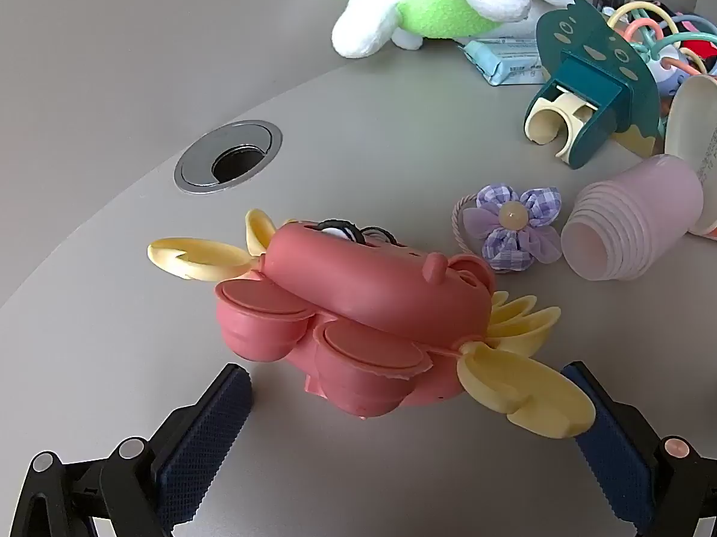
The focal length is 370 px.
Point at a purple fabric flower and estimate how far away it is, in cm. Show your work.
Position in the image: (513, 223)
Endpoints: (465, 228), (551, 227)
Apparent size = √((551 - 465)² + (228 - 227)²) = 86 px
Real size ≈ 3.2 cm
Distance = focal length · real size / apparent size = 370 · 3.2 / 86 = 13.8 cm
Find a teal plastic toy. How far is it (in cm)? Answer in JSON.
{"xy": [600, 93], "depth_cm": 14.0}
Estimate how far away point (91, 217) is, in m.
0.162
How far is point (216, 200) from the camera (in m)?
0.162
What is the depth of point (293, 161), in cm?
17.6
